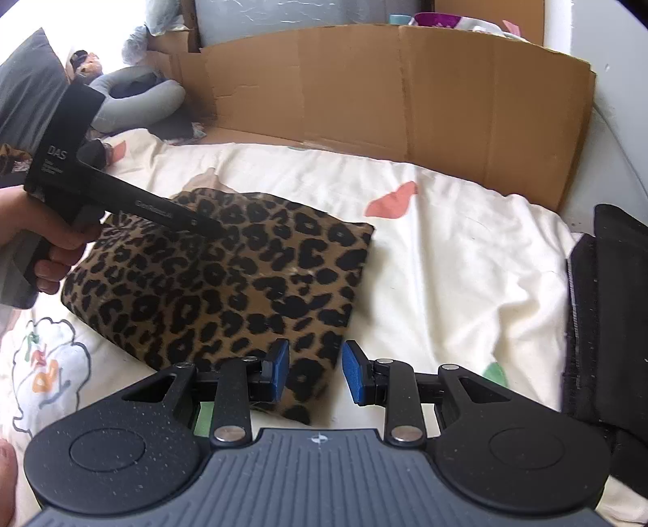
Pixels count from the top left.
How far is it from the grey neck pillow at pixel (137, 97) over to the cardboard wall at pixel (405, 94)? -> Approx. 593 mm.
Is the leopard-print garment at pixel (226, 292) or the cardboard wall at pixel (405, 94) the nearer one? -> The leopard-print garment.
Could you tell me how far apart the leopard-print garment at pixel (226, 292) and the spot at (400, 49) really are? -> Approx. 341 mm.
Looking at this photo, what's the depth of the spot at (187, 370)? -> Approx. 83 mm.
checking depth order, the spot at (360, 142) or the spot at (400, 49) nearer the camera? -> The spot at (400, 49).
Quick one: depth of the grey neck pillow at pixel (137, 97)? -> Approx. 515 mm.
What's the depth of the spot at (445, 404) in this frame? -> Approx. 77 mm.
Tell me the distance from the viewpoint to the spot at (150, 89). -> Approx. 542 mm.
